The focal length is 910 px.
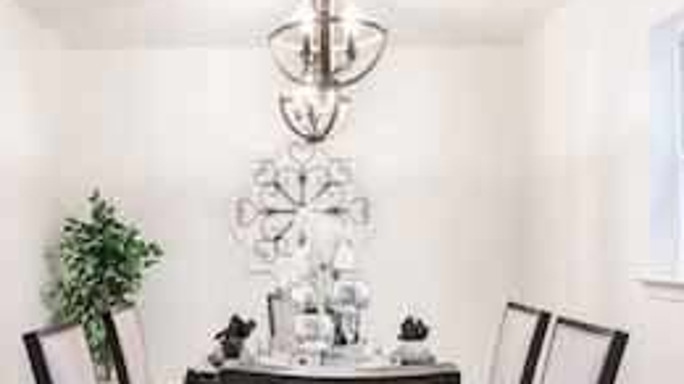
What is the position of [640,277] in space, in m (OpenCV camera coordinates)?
(1.12, 0.33, 3.54)

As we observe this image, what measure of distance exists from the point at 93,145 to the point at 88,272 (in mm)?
850

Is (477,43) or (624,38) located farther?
(477,43)

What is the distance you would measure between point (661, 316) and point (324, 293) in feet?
4.17

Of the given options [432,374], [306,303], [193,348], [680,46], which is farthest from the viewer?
[193,348]

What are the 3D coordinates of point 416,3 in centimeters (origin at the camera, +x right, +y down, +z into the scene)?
(35, -90, 451)

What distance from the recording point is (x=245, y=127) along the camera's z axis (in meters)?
5.36

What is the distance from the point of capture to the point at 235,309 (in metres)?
5.29

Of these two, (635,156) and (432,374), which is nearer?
(432,374)

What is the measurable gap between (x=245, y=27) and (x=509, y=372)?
242cm

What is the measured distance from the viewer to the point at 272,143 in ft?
17.6

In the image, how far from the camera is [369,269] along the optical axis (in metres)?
5.34

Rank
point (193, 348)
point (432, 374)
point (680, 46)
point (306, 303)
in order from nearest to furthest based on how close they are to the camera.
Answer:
point (432, 374) → point (306, 303) → point (680, 46) → point (193, 348)

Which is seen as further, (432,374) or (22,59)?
(22,59)

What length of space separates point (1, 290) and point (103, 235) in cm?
90

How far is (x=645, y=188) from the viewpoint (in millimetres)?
3549

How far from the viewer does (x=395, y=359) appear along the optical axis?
330 cm

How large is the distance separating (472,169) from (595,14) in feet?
4.75

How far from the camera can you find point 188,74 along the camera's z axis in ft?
17.6

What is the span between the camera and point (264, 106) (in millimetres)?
5373

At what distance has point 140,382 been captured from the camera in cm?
335

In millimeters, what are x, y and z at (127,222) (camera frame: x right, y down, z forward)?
(-1269, 180, 5282)

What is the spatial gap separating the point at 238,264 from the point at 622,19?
8.32 feet
